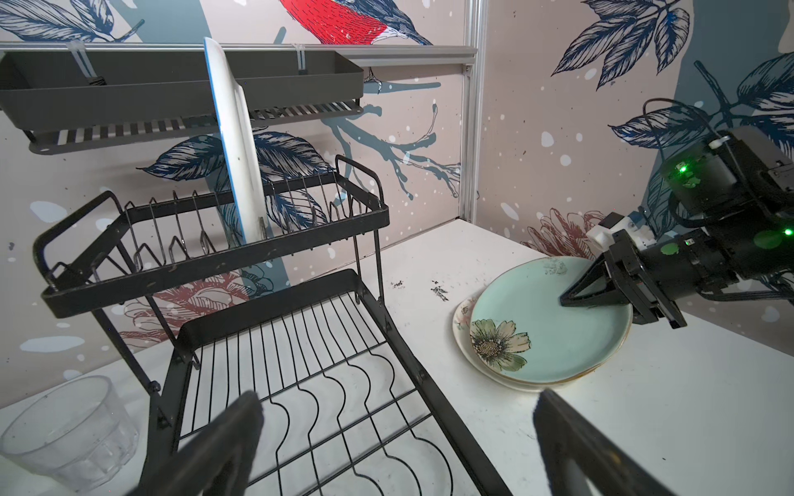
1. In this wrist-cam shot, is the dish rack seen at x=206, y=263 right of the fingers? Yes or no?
no
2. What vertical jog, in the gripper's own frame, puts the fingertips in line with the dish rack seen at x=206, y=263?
down by 2.5 centimeters
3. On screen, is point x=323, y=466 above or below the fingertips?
below
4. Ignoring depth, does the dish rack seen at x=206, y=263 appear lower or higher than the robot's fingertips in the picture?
higher
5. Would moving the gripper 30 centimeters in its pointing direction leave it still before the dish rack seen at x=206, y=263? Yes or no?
no
